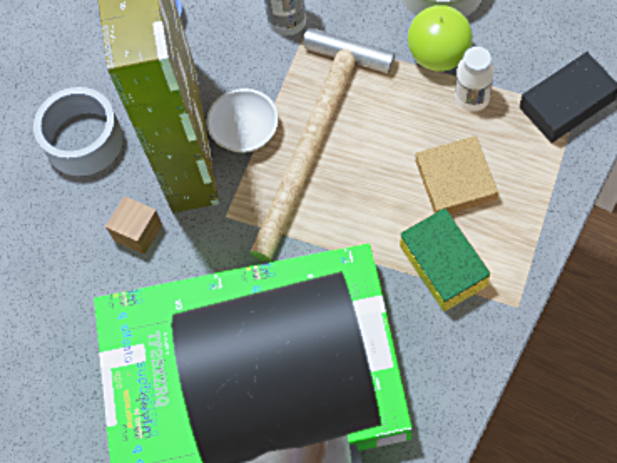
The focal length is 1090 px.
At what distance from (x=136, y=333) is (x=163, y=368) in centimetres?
4.9

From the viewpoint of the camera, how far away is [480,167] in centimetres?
124.0

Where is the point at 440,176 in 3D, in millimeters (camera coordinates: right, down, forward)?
(151, -63, 1239)

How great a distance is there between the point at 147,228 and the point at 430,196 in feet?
1.045

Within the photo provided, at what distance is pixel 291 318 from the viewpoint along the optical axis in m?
0.463

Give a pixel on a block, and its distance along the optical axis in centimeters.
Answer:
(134,224), 122.3 centimeters

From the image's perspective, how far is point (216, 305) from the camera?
48.4 centimetres

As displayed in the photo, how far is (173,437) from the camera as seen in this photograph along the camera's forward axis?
111.8 centimetres

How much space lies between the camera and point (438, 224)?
3.934 feet

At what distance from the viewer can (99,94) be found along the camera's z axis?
1.284 metres

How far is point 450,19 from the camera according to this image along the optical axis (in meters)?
1.264

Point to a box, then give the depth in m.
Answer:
[149,49], 0.983 m

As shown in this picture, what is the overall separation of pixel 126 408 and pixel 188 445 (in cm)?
7.5

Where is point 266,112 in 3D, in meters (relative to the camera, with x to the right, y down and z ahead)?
(-0.050, -0.141, 1.301)

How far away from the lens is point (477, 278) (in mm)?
1172
